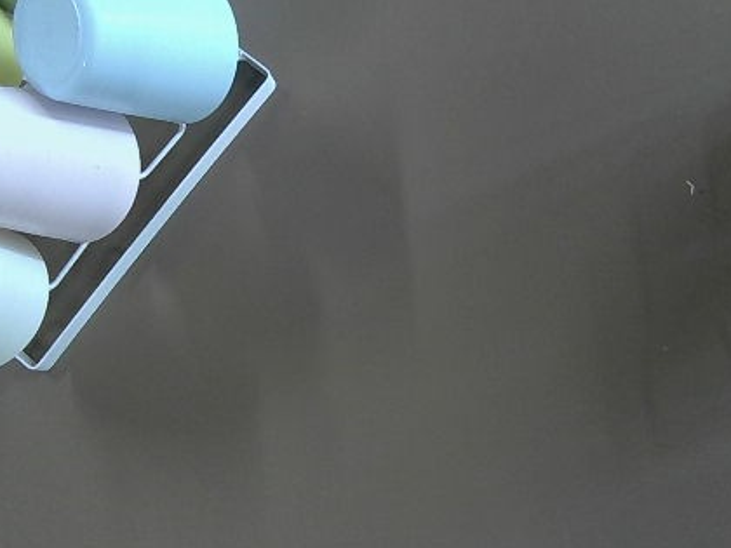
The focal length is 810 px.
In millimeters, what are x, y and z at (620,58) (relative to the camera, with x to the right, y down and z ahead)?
(145, -123, 469)

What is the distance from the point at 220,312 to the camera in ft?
1.556

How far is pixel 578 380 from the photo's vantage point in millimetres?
437

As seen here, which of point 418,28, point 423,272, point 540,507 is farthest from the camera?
point 418,28

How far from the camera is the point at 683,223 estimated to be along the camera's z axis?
1.463 feet

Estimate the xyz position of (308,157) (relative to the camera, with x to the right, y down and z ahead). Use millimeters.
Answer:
(-34, -70, 485)

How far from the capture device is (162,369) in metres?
0.472

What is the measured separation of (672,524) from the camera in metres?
0.417

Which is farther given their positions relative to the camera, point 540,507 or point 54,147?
point 540,507

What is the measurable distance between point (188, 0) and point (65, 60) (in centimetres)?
6.6

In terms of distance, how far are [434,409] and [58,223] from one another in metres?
0.218

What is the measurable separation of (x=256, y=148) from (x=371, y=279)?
10.9cm

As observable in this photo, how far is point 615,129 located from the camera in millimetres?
461

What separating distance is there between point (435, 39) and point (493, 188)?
10.0cm

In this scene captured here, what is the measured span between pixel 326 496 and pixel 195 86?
22.9 centimetres

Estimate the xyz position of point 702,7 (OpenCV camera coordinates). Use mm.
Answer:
(191, -151, 468)

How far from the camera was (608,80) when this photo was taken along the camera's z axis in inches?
18.40

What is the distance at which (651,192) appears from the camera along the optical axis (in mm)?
451

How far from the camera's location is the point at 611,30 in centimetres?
47.3

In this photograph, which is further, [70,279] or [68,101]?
[70,279]

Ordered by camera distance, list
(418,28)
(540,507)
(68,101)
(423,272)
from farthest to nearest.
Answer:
(418,28), (423,272), (540,507), (68,101)

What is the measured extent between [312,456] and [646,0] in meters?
0.323

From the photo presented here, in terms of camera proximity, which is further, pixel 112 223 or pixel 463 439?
pixel 463 439
